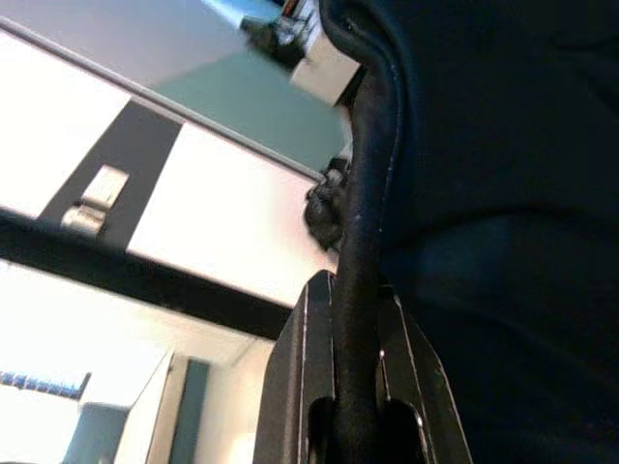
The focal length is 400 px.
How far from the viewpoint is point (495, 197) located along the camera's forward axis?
10.3cm

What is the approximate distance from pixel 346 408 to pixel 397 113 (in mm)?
60

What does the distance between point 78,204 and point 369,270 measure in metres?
1.081

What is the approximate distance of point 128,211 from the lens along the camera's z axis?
1.037 metres

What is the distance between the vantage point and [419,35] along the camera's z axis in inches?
3.59

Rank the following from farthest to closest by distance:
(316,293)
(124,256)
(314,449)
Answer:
(124,256) > (316,293) > (314,449)

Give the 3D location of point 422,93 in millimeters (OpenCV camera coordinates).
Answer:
(26, -32, 91)

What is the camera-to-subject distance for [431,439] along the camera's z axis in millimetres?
64

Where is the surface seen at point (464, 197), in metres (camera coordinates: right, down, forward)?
(0.040, -0.008, 0.101)

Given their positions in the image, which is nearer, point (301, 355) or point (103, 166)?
point (301, 355)

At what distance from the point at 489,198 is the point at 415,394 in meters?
0.061

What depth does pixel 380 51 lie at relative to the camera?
91mm

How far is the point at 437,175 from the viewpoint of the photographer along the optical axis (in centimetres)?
9.8

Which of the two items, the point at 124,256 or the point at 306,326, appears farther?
the point at 124,256

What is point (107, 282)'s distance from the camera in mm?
982

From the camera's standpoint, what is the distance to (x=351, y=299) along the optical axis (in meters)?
0.072

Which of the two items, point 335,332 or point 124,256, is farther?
point 124,256

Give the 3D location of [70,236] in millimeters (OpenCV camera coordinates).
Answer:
(-565, 14, 917)

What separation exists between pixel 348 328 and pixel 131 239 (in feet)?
3.352

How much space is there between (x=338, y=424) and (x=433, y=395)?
16 mm

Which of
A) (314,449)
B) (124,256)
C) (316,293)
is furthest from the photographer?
(124,256)

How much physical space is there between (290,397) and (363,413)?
12 millimetres

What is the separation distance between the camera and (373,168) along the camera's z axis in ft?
0.266
